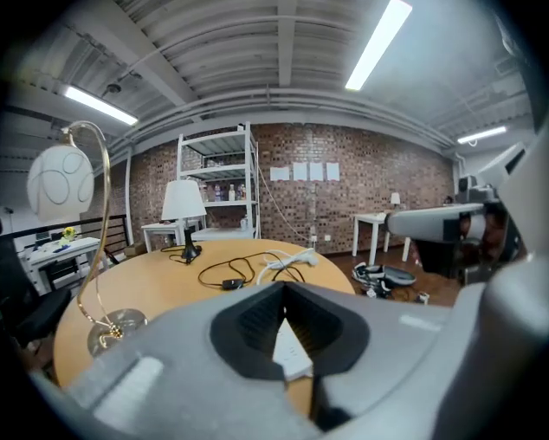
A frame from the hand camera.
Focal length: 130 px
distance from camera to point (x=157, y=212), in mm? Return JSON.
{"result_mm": 1978}

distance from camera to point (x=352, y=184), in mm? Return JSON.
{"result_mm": 1826}

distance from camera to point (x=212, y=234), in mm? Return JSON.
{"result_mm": 1558}

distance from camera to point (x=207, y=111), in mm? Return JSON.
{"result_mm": 1486}

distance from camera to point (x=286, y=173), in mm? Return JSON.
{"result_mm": 1842}

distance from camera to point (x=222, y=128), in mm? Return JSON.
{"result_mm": 1778}

